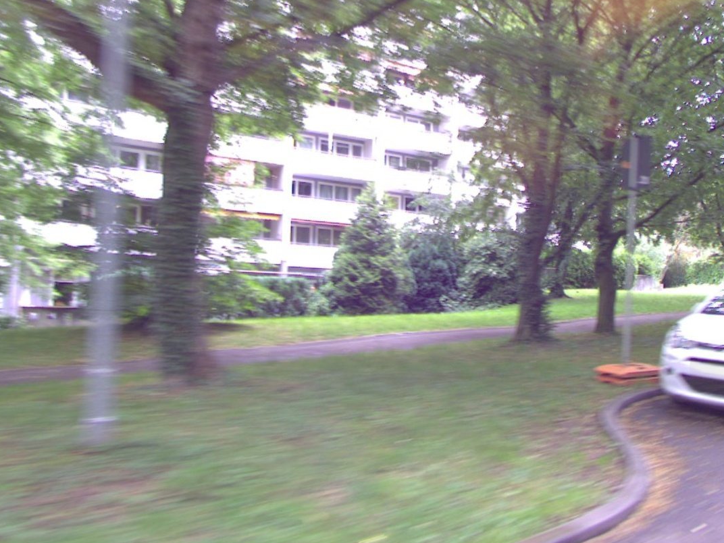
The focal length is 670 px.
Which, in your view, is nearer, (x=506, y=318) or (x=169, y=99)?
(x=169, y=99)

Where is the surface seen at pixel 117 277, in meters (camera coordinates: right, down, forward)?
(-1.90, 0.04, 5.23)

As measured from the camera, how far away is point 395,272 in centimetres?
2729

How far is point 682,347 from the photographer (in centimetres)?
687

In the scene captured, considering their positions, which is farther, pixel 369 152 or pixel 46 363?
pixel 369 152

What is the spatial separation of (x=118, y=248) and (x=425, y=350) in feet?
24.3

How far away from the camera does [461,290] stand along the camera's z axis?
106 ft

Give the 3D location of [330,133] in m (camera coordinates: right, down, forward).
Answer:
(-1.84, -7.81, 39.23)

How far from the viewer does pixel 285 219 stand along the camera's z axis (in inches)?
1426

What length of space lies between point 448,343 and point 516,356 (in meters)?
2.43

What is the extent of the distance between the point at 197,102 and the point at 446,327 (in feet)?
37.7

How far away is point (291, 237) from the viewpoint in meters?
40.0

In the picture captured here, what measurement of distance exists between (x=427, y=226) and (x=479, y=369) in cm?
2699

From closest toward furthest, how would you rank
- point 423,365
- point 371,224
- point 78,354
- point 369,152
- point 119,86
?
point 119,86
point 423,365
point 78,354
point 371,224
point 369,152

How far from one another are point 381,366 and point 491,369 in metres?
1.47

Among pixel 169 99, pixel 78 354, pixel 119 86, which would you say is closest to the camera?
pixel 119 86

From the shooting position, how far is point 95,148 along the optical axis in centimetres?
1934

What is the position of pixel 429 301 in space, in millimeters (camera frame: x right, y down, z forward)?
(3162, 1337, 31297)

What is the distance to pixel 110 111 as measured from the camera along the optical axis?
517 cm

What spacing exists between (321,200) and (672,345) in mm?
32561

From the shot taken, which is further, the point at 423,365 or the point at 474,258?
the point at 474,258

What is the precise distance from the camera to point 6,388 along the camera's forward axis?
8.19 m

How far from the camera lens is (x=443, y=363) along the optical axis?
9829 mm
